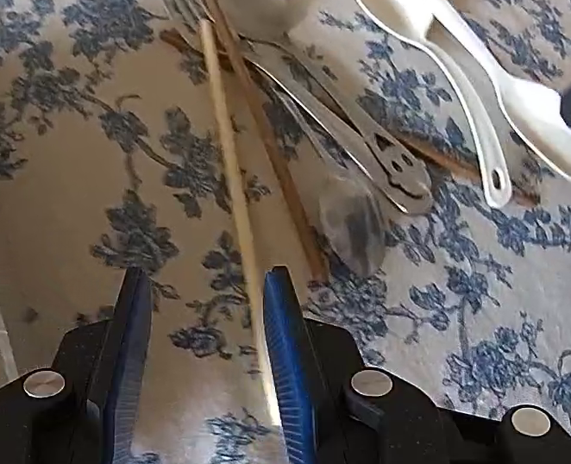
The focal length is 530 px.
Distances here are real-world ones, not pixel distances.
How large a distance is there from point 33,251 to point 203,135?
0.298 ft

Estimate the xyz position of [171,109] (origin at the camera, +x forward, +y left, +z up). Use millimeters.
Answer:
(236, 52, 56)

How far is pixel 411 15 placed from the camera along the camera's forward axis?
0.961 ft

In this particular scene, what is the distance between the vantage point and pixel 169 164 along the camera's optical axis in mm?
220

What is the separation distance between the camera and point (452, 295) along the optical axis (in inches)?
8.41

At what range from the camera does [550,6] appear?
35.6 centimetres

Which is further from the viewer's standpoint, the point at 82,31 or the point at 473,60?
the point at 473,60

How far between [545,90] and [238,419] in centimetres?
17.8

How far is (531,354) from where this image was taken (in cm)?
20.5

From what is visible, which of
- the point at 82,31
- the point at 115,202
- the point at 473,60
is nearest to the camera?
the point at 115,202

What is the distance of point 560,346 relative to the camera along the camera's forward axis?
0.688ft

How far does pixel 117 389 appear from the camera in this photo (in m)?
0.082

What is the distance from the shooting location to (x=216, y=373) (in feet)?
0.594

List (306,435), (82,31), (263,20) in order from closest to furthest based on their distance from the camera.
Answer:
(306,435) → (82,31) → (263,20)

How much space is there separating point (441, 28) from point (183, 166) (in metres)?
0.190

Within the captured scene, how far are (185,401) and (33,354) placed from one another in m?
0.056

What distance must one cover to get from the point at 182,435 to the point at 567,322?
17.1cm

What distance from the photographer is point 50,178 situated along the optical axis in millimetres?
206

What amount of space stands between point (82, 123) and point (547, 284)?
22.5 cm

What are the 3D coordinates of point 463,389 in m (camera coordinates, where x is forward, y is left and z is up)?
(0.193, -0.070, -0.062)

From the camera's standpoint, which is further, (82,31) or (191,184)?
(82,31)

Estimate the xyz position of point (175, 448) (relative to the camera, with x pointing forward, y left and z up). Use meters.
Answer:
(0.165, 0.034, -0.074)
